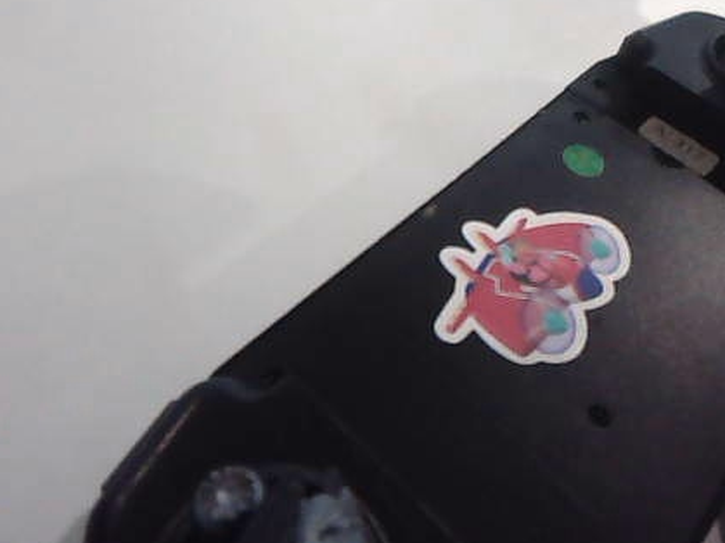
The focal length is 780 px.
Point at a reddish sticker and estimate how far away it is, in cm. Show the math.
Location: (532, 281)
Edge pixels: (455, 281), (614, 293)
Span in the image = √((614 − 455)² + (293 − 281)²) = 159 px
Real span ≈ 3.5 cm
Depth = focal length × real span ÷ span in the image = 780 × 3.5 ÷ 159 = 17.2 cm
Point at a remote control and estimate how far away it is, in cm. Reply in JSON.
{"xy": [544, 355], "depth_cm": 15.3}
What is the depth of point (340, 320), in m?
0.15
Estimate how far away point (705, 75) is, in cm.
20.2
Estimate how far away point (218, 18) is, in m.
0.23
